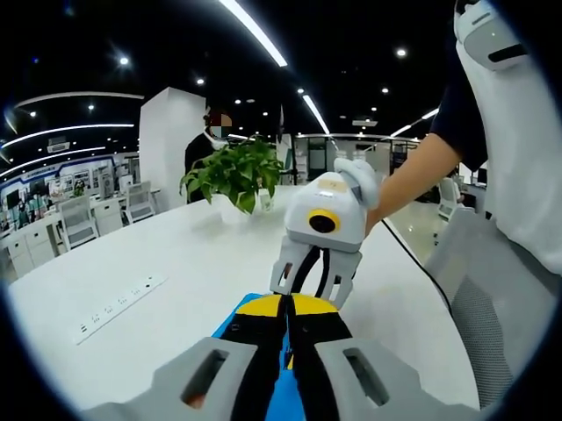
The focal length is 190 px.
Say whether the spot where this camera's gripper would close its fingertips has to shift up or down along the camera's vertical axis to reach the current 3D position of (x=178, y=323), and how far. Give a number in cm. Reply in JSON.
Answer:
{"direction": "down", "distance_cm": 12.4}

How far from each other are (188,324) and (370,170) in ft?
1.069

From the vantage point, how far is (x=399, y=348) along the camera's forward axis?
16.0 centimetres

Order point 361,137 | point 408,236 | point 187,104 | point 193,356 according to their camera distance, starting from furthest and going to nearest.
1. point 361,137
2. point 187,104
3. point 408,236
4. point 193,356

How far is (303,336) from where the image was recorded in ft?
0.202

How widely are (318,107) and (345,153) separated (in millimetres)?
1628

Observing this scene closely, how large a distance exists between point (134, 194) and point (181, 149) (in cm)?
120.0

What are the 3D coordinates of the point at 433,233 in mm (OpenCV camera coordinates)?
(2577, 404, 2421)

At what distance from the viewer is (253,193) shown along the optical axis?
636mm

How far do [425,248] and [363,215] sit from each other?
9.054 feet

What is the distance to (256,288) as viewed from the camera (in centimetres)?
33.4

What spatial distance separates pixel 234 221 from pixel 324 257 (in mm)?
589

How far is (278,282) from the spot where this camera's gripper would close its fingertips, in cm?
5.8

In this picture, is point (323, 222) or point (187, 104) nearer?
point (323, 222)

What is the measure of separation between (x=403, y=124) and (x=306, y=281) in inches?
250.63

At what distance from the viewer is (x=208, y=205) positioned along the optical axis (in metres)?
1.069

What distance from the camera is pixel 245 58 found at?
89.64 inches

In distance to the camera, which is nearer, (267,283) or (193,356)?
(193,356)

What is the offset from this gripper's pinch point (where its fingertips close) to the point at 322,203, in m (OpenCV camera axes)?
(0.027, -0.064, 0.031)

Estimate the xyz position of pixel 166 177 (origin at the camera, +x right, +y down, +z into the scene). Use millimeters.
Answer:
(-1911, -533, 2542)

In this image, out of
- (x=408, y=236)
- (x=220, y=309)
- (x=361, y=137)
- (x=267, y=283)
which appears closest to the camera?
(x=220, y=309)

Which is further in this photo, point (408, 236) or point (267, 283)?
point (408, 236)

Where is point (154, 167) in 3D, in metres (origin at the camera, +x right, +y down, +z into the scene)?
(-2.245, -0.754, 2.593)

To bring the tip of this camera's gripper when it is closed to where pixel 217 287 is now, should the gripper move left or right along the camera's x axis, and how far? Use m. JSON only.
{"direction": "left", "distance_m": 0.136}

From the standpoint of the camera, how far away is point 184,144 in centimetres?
282.7

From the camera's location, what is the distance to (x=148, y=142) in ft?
8.415

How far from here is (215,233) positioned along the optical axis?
613mm
